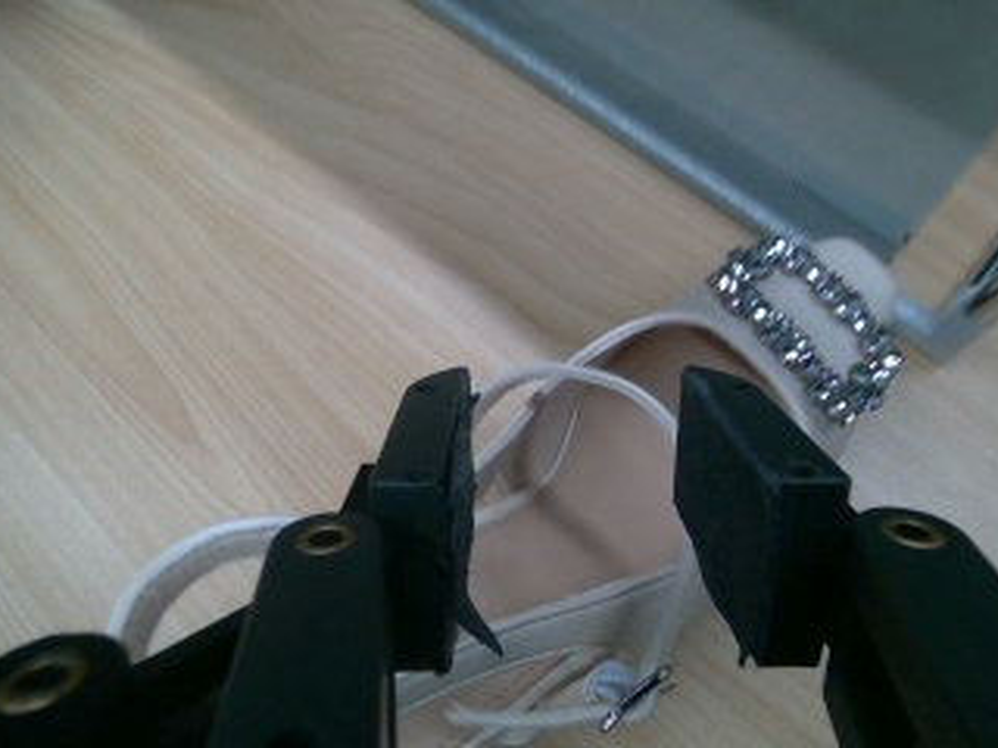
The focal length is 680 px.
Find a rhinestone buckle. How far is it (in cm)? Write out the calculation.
Location: (849, 391)
Edge pixels: (743, 246), (881, 399)
Apparent span = √((881 − 743)² + (399 − 246)²) = 206 px
Actual span ≈ 5.7 cm
Depth = focal length × actual span / apparent span = 680 × 5.7 / 206 = 18.8 cm
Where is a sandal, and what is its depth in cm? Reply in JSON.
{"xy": [784, 319], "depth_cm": 19.1}
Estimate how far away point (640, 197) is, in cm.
25.5
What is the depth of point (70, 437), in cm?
22.8
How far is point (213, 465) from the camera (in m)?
0.223
